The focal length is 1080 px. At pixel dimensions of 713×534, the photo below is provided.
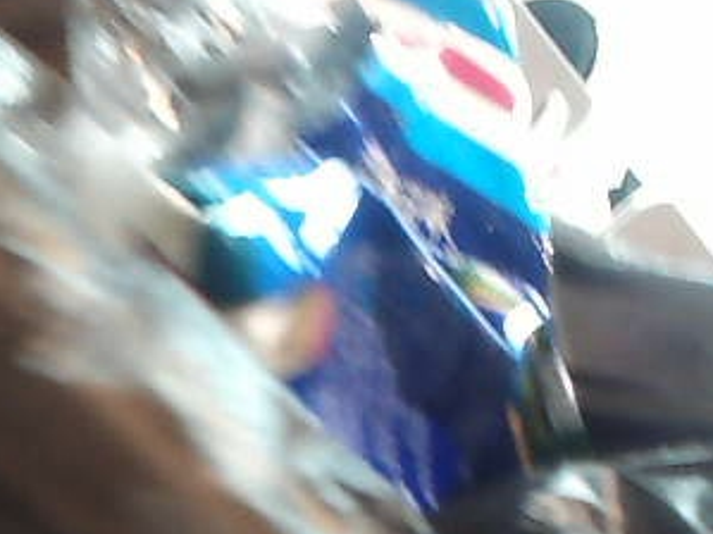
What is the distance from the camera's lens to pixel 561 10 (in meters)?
2.217

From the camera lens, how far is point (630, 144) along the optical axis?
5294 mm

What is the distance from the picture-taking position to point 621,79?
5.440 m

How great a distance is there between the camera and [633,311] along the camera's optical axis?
0.203 metres

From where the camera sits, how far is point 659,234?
1.349m

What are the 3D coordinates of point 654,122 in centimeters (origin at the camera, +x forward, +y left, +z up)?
(528.9, -137.5, 65.6)

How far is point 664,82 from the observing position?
535.4 cm

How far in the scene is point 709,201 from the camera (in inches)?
199.14

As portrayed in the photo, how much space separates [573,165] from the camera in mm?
1089

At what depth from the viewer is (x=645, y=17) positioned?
18.138 ft
